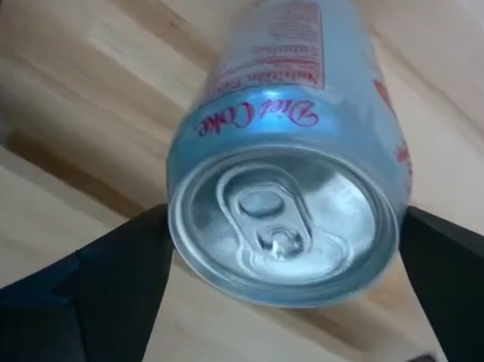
**Question:** Determine the vertical component, in the gripper camera image, of the silver Diet Coke can located at (x=283, y=193)'s offset from the gripper's pointing line.
**Answer:** Move 1.5 centimetres up.

**Question:** Checking: how far is the silver Diet Coke can located at (x=283, y=193) from my camera right now?
**Answer:** That's 9.3 centimetres.

